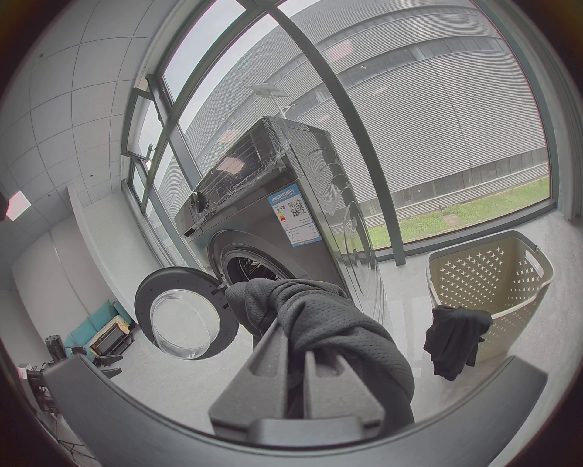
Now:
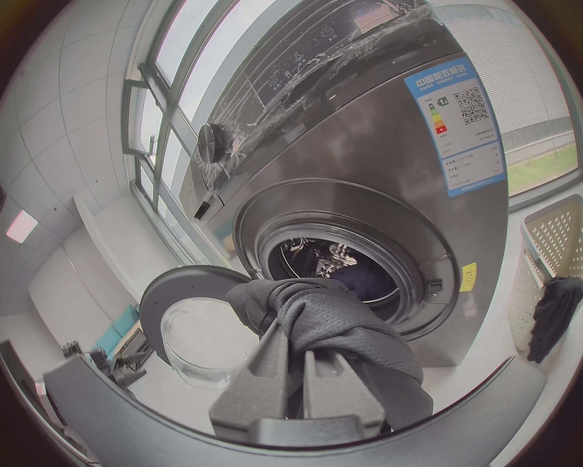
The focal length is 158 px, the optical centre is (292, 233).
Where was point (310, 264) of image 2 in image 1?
[266, 275]
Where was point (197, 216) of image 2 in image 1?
[186, 234]
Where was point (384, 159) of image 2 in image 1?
[265, 229]
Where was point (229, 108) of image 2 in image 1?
[206, 189]
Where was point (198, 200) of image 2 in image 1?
[187, 225]
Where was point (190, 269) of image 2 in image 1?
[175, 269]
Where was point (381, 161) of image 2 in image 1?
[264, 229]
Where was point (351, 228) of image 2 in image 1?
[262, 255]
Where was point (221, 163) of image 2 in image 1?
[202, 213]
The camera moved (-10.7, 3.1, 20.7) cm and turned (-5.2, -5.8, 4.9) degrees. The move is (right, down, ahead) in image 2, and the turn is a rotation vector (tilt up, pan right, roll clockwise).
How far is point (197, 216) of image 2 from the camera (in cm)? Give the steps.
Same point in image 1: (186, 234)
Lens distortion: too large to triangulate
Depth ≈ 36.7 cm
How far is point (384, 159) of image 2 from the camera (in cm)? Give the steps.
Same point in image 1: (265, 229)
Lens distortion: too large to triangulate
Depth ≈ 12.1 cm
